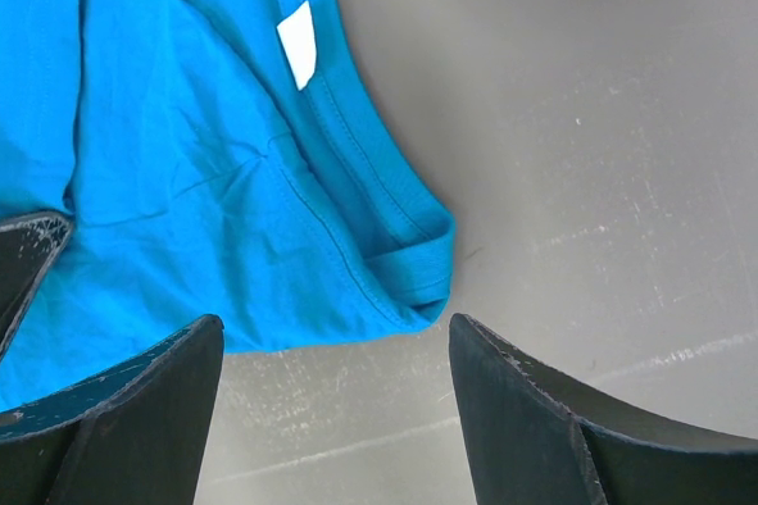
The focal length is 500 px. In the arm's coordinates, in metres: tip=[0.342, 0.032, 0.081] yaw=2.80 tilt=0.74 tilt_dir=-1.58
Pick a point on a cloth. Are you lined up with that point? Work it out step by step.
Cloth: pixel (118, 91)
Spot straight below the gripper: (368, 291)
Error right in the picture ≈ -0.115 m
Error up in the picture ≈ 0.077 m
Picture right, in the arm's axes = (cos(yaw), sin(yaw)) = (cos(2.80), sin(2.80)) = (-0.942, 0.335)
Picture up, in the arm's axes = (-sin(yaw), cos(yaw)) = (-0.335, -0.942)
Move = error right * picture right + error up * picture up = -0.115 * (-0.942, 0.335) + 0.077 * (-0.335, -0.942) = (0.083, -0.111) m
New position = tip + move = (0.342, 0.032) + (0.083, -0.111) = (0.425, -0.079) m
Distance to move = sqrt(0.083^2 + (-0.111)^2) = 0.139 m
Lined up (within 0.02 m)? 0.139 >= 0.02, so no
